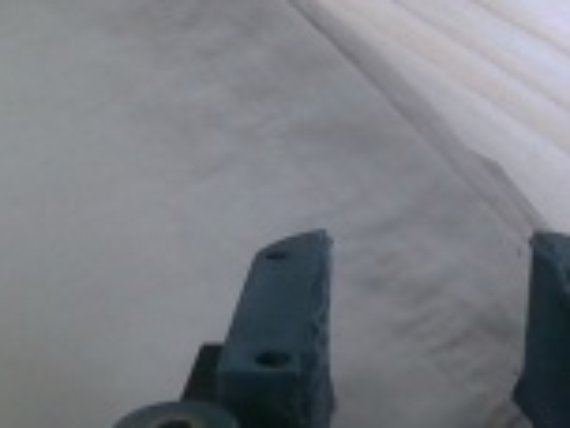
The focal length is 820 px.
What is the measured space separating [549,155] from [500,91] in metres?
0.024

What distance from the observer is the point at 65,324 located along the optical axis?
181 millimetres

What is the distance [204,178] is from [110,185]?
0.023 m

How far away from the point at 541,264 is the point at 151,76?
5.76 inches

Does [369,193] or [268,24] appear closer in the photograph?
[369,193]

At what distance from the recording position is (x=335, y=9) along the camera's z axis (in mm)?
232

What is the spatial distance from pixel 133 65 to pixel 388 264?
9.6cm

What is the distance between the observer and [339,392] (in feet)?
0.498

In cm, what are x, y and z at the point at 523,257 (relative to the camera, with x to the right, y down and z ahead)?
(4.8, 0.9, 16.0)

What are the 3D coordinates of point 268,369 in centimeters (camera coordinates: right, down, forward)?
(-0.1, 1.4, 7.3)

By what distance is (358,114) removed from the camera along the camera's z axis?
0.197m

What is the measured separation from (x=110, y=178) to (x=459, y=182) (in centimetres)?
8.4

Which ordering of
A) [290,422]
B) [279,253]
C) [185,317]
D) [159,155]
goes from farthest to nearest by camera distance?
1. [159,155]
2. [185,317]
3. [279,253]
4. [290,422]

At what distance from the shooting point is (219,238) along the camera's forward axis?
0.610 feet

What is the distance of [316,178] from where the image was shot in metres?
0.190

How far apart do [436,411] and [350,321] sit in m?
0.031

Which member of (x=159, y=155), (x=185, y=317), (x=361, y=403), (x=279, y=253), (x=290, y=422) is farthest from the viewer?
(x=159, y=155)

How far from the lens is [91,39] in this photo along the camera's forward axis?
0.765 ft

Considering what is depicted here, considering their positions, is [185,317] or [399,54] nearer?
[185,317]

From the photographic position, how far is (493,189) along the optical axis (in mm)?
179

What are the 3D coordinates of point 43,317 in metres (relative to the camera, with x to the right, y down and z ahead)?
(-0.052, 0.023, 0.183)

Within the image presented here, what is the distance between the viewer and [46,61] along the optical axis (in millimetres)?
230
